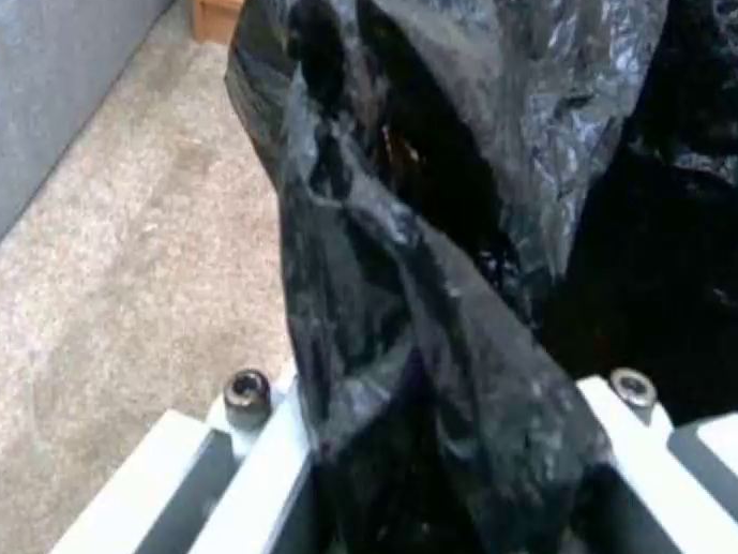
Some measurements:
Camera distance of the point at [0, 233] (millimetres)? About 553 mm from the camera.
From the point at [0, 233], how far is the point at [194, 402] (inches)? I'd say 10.8 in.
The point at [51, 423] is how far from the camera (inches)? I'd say 18.2 in.
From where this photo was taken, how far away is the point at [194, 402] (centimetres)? Roughly 49.3 cm from the viewpoint.
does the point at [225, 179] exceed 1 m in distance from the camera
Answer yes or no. No
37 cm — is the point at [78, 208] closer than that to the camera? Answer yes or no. No
